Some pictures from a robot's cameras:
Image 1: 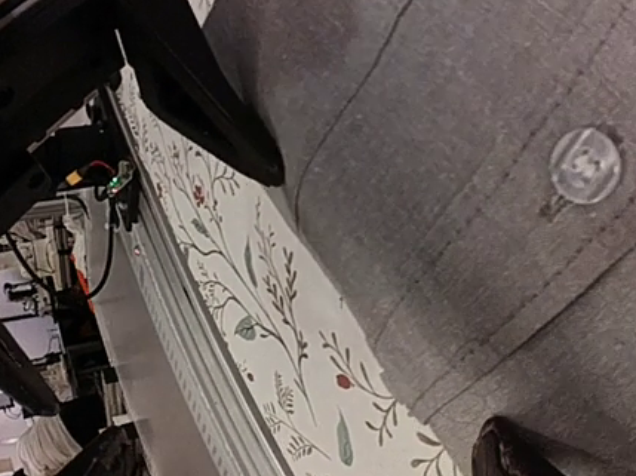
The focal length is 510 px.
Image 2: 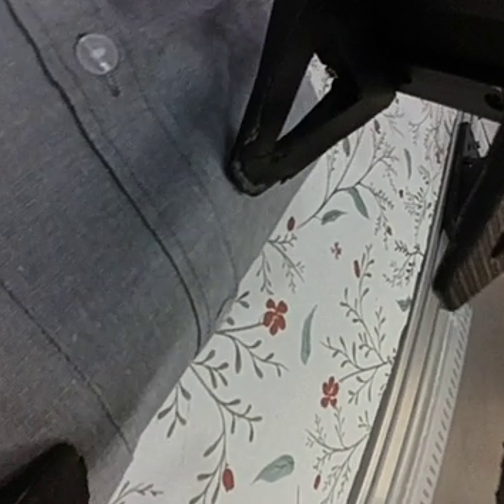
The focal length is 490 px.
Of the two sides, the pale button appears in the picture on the left.
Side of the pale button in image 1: right.
